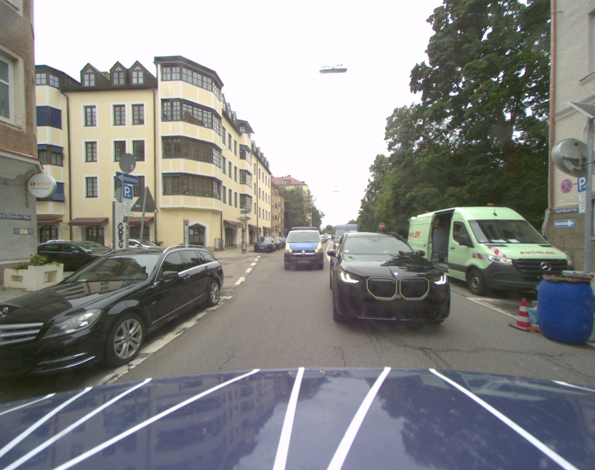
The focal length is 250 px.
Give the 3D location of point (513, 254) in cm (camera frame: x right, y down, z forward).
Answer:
(532, 48, 616)

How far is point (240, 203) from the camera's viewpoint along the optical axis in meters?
33.1

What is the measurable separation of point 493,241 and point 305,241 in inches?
291

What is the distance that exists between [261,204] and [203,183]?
70.1 ft

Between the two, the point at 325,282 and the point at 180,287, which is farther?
the point at 325,282

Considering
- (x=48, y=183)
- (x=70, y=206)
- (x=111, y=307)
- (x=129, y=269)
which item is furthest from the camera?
(x=70, y=206)

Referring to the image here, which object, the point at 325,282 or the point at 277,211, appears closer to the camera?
the point at 325,282

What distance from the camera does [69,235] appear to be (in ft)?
77.1

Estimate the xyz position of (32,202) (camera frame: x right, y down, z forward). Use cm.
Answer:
(-863, -104, 850)

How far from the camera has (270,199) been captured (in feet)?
176

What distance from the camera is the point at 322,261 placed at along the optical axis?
1179cm

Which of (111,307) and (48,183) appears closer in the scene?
(111,307)

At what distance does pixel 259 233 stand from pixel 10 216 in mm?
35154

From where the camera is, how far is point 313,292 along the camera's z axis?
7.76 meters

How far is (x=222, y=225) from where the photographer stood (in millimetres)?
26586

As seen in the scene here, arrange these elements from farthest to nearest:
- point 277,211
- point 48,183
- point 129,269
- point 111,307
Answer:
point 277,211 → point 48,183 → point 129,269 → point 111,307

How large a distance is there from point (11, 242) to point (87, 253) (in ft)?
14.8

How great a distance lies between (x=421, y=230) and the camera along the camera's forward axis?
10.3 metres

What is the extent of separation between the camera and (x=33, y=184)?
324 inches

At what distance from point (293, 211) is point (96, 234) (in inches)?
2041

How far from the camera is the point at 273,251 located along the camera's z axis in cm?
2704

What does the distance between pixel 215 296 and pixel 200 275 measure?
2.73 feet

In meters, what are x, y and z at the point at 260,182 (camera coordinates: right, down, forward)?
(-6.41, -8.91, 44.14)
